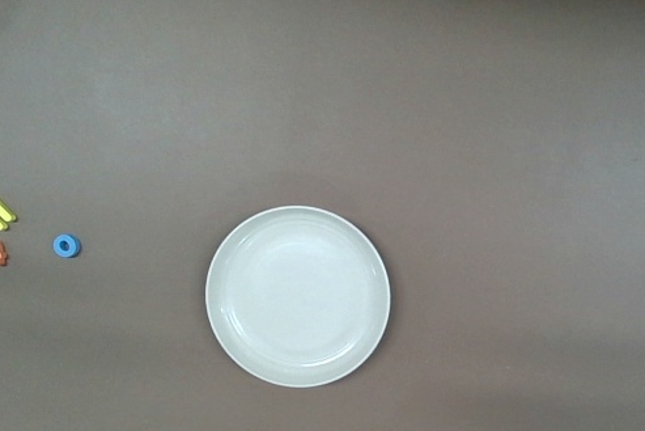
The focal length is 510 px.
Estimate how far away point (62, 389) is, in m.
0.590
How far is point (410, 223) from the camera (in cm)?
55.3
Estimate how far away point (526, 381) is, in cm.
57.9
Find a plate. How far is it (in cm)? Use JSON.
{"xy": [298, 286], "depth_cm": 56.0}
